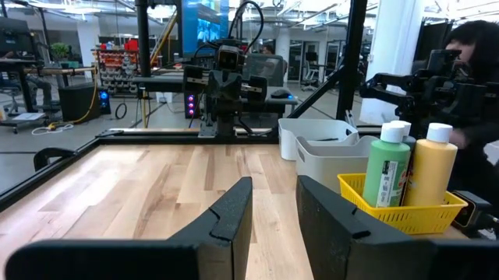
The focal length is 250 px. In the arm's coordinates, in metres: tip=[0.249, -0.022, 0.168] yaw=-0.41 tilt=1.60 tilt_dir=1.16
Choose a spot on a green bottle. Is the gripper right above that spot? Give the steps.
Green bottle: pixel (391, 152)
Spot straight below the gripper: below the picture
Error right in the picture ~ 0.175 m
Error up in the picture ~ 0.215 m
Picture right, in the arm's axes = (cos(yaw), sin(yaw)) = (cos(-0.41), sin(-0.41)) = (0.917, -0.399)
Picture up, in the arm's axes = (-sin(yaw), cos(yaw)) = (0.399, 0.917)
Move = error right * picture right + error up * picture up = 0.175 * (0.917, -0.399) + 0.215 * (0.399, 0.917) = (0.246, 0.127) m
Target = tip + move = (0.249, -0.022) + (0.246, 0.127) = (0.495, 0.105) m
Distance to move = sqrt(0.246**2 + 0.127**2) = 0.277 m
Lined up (within 0.02 m)? 0.277 >= 0.02, so no
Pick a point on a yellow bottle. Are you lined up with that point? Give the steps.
Yellow bottle: pixel (435, 152)
Spot straight below the gripper: below the picture
Error right in the picture ~ 0.242 m
Error up in the picture ~ 0.223 m
Picture right, in the arm's axes = (cos(yaw), sin(yaw)) = (cos(-0.41), sin(-0.41)) = (0.917, -0.399)
Picture up, in the arm's axes = (-sin(yaw), cos(yaw)) = (0.399, 0.917)
Move = error right * picture right + error up * picture up = 0.242 * (0.917, -0.399) + 0.223 * (0.399, 0.917) = (0.311, 0.108) m
Target = tip + move = (0.249, -0.022) + (0.311, 0.108) = (0.560, 0.086) m
Distance to move = sqrt(0.311**2 + 0.108**2) = 0.329 m
Lined up (within 0.02 m)? 0.329 >= 0.02, so no
